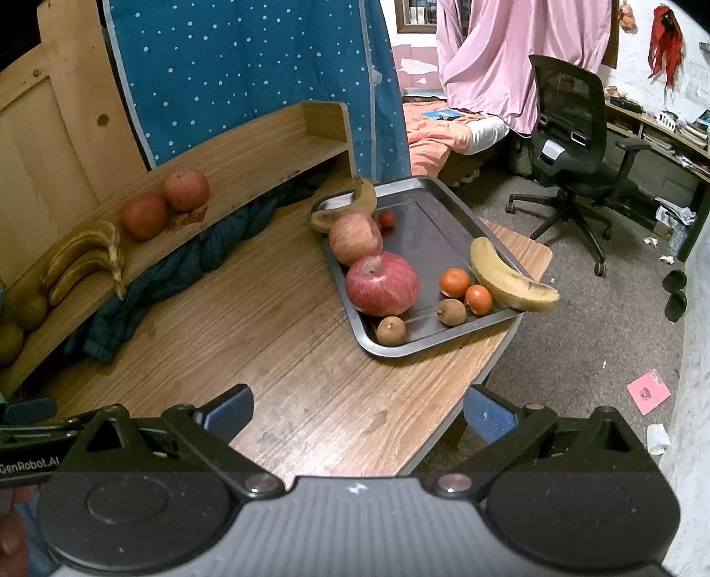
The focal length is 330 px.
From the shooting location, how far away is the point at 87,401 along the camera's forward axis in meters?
0.30

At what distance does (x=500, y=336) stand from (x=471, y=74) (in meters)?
2.26

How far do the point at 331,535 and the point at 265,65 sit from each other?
0.61 meters

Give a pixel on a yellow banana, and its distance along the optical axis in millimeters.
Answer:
(506,278), 303 millimeters

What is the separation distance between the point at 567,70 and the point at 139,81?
1.39 meters

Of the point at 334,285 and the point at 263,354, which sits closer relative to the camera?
the point at 263,354

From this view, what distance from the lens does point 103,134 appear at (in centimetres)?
30.6

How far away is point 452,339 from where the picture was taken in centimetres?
29.5

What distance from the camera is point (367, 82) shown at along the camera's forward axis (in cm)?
52.9

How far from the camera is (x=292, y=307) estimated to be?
1.194ft

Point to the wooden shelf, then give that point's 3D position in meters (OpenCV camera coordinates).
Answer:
(249, 164), at (-0.180, -0.240, 0.491)

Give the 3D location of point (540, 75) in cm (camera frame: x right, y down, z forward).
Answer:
(82.4, -105.2, 102.9)

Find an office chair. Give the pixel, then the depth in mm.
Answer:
(573, 147), 1066 mm

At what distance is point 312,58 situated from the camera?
0.46 metres

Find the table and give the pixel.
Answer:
[289,355]

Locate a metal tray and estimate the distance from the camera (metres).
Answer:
[448,218], 0.438 metres

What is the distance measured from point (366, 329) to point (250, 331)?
5.10 inches

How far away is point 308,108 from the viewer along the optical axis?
20.11 inches

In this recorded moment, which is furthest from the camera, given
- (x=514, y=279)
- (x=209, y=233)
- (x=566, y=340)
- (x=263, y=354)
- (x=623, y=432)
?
(x=566, y=340)

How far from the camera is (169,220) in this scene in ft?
1.34

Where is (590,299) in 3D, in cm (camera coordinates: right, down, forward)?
(104.4, -4.0, 120.8)

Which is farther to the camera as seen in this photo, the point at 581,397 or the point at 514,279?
the point at 581,397

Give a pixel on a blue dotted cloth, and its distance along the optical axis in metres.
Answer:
(249,67), 0.415 metres
